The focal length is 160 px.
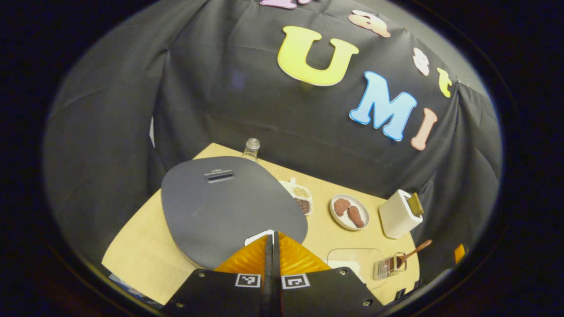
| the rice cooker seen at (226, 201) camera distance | 9.2 in. |
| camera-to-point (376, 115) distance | 25.1 in. |
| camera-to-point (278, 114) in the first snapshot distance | 26.2 in. |
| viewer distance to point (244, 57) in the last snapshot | 20.6 in. |
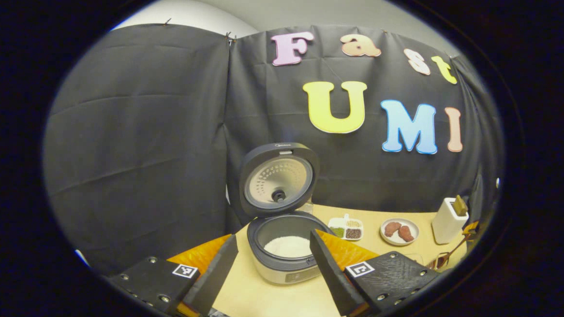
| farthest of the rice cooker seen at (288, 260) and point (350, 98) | Point (350, 98). |
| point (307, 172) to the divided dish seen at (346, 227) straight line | 15.5 in. |
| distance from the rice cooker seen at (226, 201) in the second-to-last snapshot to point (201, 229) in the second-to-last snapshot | 2.8 in. |
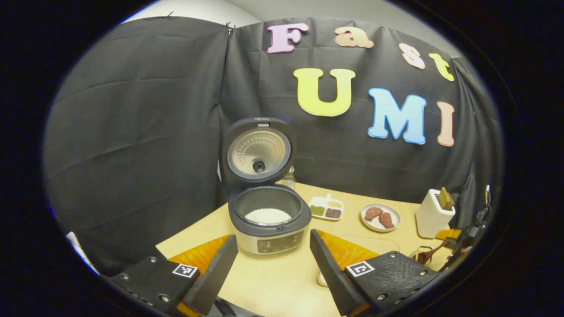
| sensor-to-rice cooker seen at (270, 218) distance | 20.4 in. |
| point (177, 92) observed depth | 27.3 in. |
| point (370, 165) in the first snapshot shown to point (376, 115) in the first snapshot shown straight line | 12.9 in. |
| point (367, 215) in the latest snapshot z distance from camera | 23.3 in. |
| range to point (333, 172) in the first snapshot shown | 32.2 in. |
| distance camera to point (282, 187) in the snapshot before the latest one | 18.9 in. |
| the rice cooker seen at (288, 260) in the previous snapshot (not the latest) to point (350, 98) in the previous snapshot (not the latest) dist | 32.8 in. |
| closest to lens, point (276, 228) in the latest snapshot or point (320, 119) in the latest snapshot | Point (276, 228) in the latest snapshot. |
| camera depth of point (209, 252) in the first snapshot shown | 5.9 in. |
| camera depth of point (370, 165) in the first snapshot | 30.8 in. |
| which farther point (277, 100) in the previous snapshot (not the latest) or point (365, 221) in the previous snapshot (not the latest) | Point (277, 100) in the previous snapshot (not the latest). |
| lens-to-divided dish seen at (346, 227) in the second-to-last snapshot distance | 23.4 in. |
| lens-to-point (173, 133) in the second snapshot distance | 26.9 in. |
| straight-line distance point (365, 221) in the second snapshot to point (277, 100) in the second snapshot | 35.8 in. |
